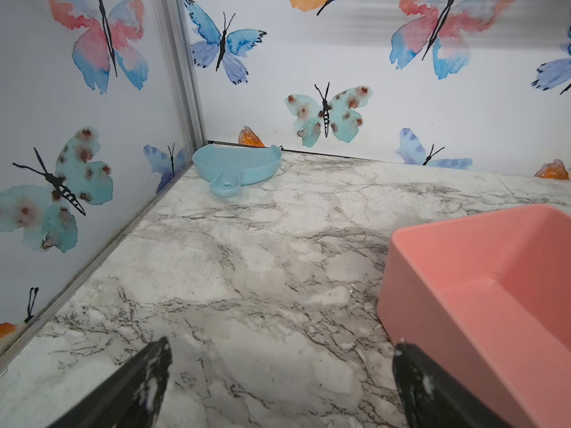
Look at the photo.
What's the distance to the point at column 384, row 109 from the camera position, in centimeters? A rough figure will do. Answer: I'd say 42 cm.
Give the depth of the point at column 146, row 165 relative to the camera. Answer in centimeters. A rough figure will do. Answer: About 39 cm from the camera.
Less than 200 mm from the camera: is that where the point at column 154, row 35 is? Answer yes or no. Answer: no
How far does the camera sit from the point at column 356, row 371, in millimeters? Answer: Looks like 183 mm.
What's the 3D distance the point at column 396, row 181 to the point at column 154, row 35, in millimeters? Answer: My estimate is 441 mm.
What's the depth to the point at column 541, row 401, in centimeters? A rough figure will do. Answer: I'd say 17 cm.
